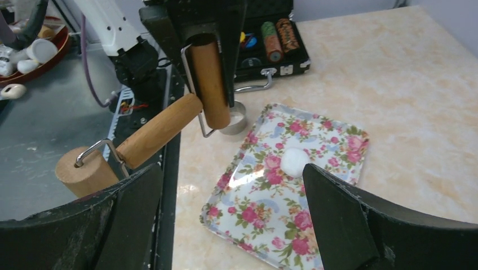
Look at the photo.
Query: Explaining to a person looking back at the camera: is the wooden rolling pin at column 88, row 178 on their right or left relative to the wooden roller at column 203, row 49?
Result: right
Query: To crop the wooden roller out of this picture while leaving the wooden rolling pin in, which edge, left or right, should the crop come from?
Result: right
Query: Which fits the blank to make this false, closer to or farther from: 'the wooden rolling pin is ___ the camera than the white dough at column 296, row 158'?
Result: farther from
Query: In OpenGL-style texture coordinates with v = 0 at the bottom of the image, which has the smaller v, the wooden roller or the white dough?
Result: the white dough
